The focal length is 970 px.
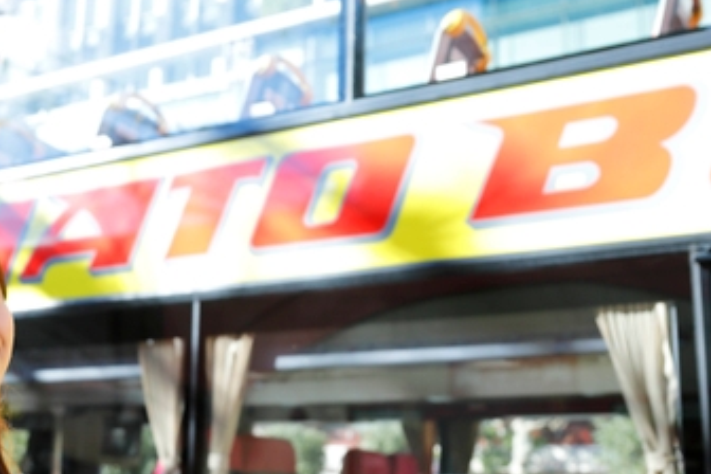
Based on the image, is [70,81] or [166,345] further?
[70,81]

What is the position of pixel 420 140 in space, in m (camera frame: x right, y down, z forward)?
(0.18, -0.27, 2.87)

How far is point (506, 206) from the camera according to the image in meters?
2.68

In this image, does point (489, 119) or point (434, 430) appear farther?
point (434, 430)

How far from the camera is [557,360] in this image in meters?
2.88

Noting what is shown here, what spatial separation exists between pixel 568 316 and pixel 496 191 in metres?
0.39

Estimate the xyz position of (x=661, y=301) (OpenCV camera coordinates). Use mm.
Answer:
(776, 170, 2578)

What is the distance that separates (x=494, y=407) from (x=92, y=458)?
1.67 meters

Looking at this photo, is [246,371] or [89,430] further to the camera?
[89,430]

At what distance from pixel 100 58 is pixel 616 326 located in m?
2.30

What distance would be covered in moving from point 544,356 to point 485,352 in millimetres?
175

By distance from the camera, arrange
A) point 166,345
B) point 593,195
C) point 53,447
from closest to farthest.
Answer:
point 593,195 < point 166,345 < point 53,447

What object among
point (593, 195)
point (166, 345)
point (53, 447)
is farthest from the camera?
point (53, 447)

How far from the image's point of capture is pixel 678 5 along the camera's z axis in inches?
121

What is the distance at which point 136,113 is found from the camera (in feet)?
12.0

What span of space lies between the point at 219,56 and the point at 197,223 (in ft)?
2.58

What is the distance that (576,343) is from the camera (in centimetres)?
274

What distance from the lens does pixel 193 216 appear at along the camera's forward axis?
313 cm

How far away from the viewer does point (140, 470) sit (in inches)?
144

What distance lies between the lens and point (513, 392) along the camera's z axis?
353 centimetres

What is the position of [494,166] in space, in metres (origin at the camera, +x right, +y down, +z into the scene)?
(0.37, -0.19, 2.74)

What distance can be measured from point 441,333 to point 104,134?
1624 millimetres

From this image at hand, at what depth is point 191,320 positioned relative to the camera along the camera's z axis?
3094mm
